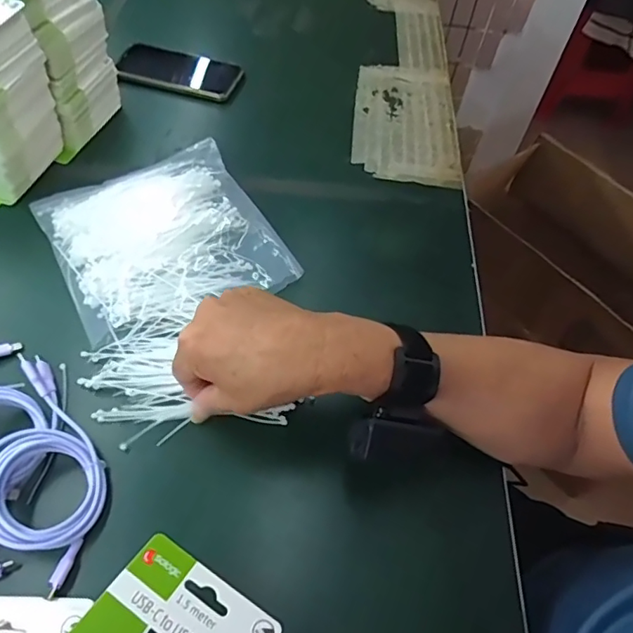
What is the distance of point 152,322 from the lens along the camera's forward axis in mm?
468

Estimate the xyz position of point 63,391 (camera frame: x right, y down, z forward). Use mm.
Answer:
(-211, 63, 432)

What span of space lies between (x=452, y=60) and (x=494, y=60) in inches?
4.55

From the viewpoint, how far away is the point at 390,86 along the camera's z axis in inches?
27.65

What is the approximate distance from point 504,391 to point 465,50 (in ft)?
4.430

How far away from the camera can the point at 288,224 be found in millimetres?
537

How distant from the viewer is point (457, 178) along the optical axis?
60.3cm

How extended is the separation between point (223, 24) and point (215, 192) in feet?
1.238

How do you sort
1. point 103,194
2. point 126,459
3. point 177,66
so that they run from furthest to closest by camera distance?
point 177,66 → point 103,194 → point 126,459

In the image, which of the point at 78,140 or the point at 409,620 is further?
the point at 78,140

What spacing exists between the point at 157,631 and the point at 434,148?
562 mm

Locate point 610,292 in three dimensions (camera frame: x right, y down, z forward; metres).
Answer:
(0.639, -0.052, 1.121)

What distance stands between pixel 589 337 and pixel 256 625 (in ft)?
2.651

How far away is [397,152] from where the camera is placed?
627 millimetres

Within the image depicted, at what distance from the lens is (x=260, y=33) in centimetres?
76.8

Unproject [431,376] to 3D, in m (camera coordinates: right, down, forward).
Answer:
(0.081, 0.042, 0.361)

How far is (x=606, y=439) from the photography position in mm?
387

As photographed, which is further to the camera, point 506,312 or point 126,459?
point 506,312

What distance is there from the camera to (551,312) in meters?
0.961

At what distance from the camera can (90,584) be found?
0.360m

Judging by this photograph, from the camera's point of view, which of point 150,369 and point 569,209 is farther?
point 569,209

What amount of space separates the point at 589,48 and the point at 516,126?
294 mm

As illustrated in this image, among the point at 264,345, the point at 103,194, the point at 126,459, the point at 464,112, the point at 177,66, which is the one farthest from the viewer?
the point at 464,112
